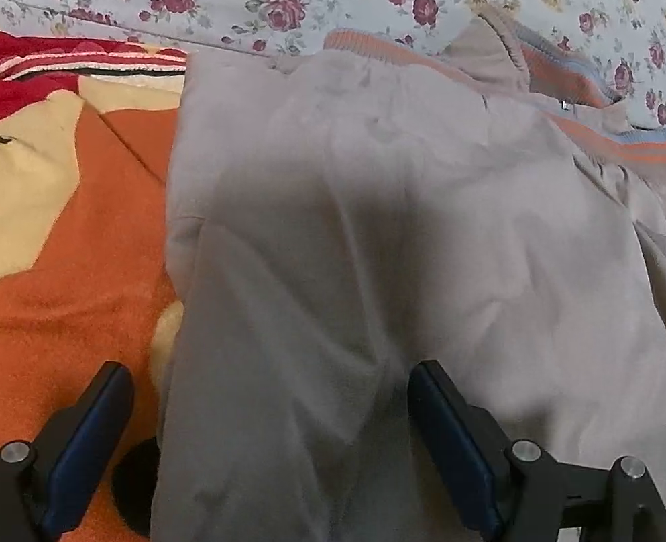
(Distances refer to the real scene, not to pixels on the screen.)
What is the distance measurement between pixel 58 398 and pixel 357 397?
0.098 metres

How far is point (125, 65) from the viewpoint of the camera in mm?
231

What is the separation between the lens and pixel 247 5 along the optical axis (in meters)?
0.229

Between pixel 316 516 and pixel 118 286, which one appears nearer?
pixel 316 516

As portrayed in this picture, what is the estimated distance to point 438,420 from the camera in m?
0.090

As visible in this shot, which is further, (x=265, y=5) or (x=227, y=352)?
(x=265, y=5)

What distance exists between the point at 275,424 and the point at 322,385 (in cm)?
1.5

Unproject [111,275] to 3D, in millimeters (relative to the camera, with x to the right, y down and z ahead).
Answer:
(-82, 2, 138)

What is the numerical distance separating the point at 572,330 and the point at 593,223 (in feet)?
0.186

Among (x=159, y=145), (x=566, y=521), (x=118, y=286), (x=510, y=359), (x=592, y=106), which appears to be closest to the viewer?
(x=566, y=521)

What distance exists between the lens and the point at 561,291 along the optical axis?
0.425ft

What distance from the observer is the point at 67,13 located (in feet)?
0.700

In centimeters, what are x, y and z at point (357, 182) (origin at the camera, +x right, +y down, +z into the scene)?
(0.8, -2.6, 12.2)

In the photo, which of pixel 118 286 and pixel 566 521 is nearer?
pixel 566 521

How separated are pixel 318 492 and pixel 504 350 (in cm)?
6.9

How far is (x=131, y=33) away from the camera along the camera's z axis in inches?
9.24

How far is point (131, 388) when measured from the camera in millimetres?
99

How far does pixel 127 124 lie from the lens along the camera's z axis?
0.195 m

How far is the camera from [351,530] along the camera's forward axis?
0.087 m

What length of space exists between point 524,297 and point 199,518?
4.43 inches

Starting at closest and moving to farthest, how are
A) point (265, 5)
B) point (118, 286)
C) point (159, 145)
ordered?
point (118, 286) → point (159, 145) → point (265, 5)

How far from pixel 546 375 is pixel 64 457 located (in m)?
0.130

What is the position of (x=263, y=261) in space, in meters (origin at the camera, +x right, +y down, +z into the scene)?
(-0.017, -0.002, 0.102)
